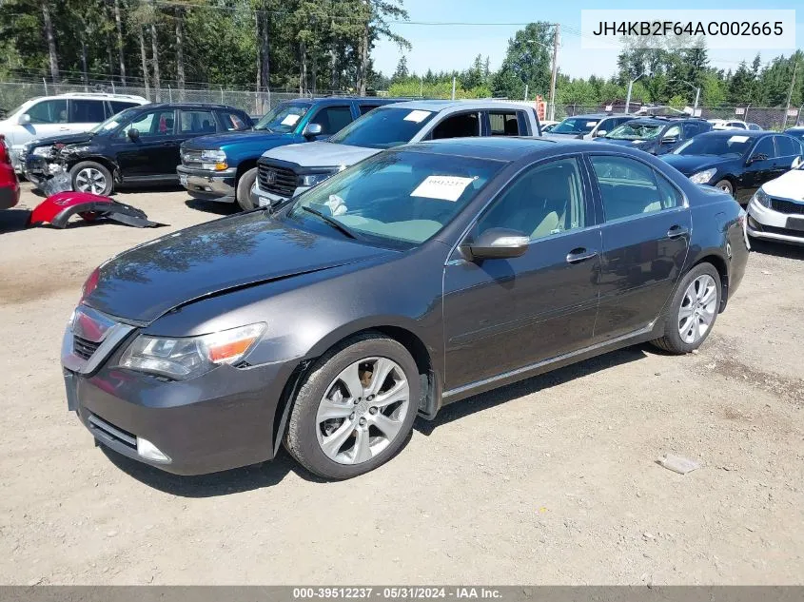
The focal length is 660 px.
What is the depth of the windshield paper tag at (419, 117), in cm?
907.8
